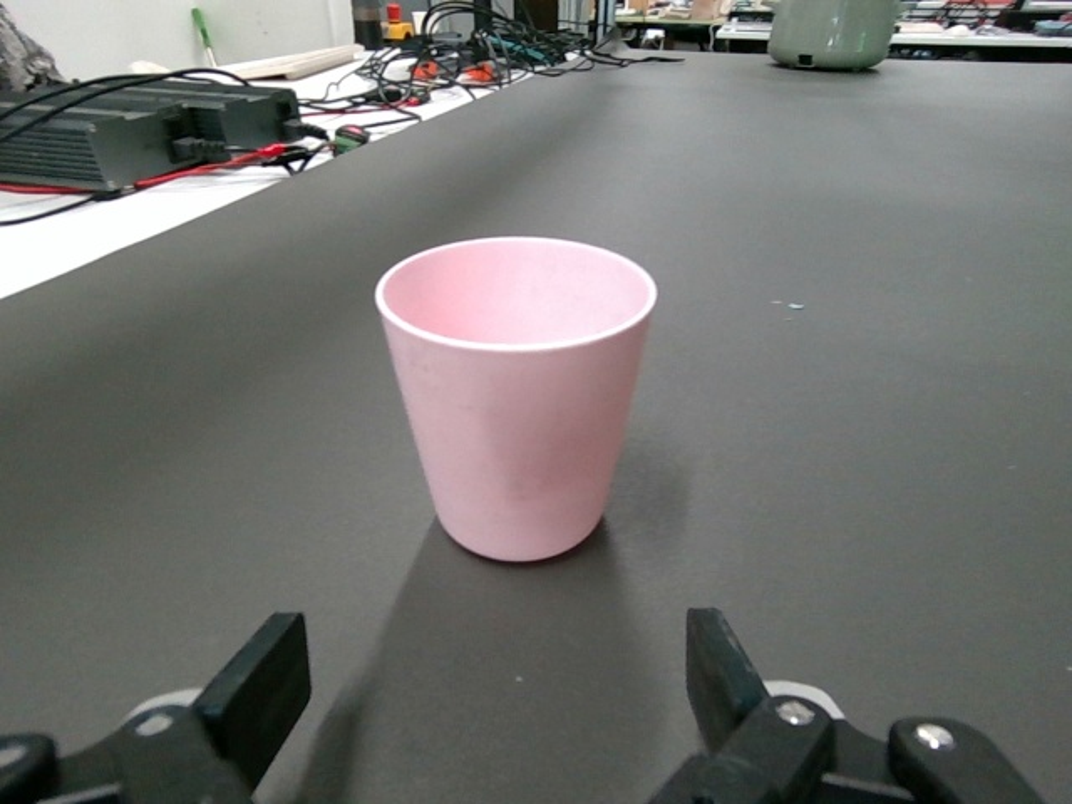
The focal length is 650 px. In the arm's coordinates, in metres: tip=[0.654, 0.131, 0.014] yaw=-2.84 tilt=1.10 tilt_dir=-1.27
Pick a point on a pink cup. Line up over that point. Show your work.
Pink cup: at (496, 411)
Where the gripper would land: (502, 674)
Error right in the picture ≈ 0.001 m
Error up in the picture ≈ 0.029 m
Picture right, in the arm's axes = (cos(yaw), sin(yaw)) = (cos(-2.84), sin(-2.84)) = (-0.955, -0.297)
Picture up, in the arm's axes = (-sin(yaw), cos(yaw)) = (0.297, -0.955)
Move = error right × picture right + error up × picture up = 0.001 × (-0.955, -0.297) + 0.029 × (0.297, -0.955) = (0.008, -0.028) m
Target = tip + move = (0.654, 0.131) + (0.008, -0.028) = (0.662, 0.103) m
Distance to move = √(0.008² + (-0.028)²) = 0.029 m
Lined up already (within 0.02 m)? 0.029 ≥ 0.02, so no
